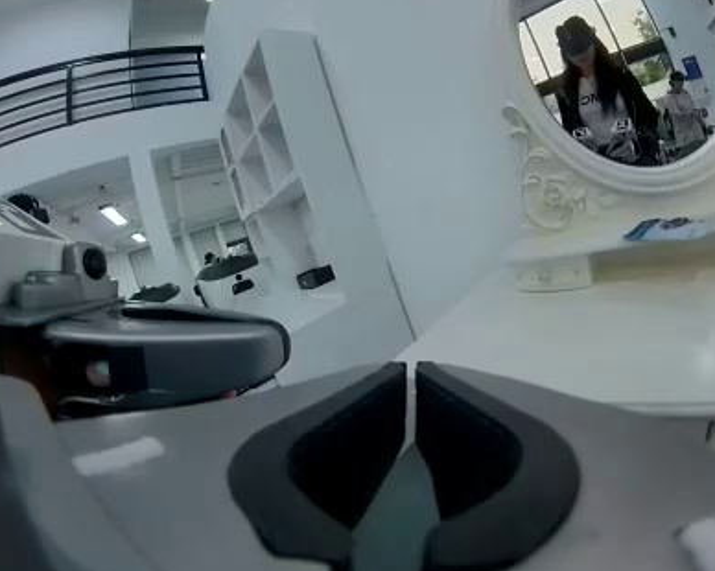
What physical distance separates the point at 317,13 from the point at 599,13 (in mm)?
1117

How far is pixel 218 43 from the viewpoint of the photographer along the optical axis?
6.458 feet

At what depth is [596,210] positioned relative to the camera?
1.424 feet

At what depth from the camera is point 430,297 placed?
1054 millimetres

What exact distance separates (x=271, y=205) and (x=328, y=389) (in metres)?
1.490

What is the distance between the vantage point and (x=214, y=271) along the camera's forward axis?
83.62 inches

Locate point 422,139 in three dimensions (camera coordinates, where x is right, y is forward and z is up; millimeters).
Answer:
(195, 762, 453)

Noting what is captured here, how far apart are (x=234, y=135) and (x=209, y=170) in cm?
254.3

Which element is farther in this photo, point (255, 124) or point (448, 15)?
point (255, 124)

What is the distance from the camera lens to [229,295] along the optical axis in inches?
82.24

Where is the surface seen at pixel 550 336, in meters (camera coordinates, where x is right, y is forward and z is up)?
(0.303, 0.386, -0.095)

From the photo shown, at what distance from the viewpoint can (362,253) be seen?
1.096 m

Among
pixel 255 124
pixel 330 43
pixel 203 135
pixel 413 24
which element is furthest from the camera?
pixel 203 135

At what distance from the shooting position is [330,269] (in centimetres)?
150.1

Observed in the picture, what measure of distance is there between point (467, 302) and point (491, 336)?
17.5 cm

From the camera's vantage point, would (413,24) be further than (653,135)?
Yes

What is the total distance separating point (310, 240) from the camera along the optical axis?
5.461 ft

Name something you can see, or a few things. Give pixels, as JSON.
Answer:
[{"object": "blue card", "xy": [673, 225]}, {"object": "oval mirror", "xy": [629, 48]}]
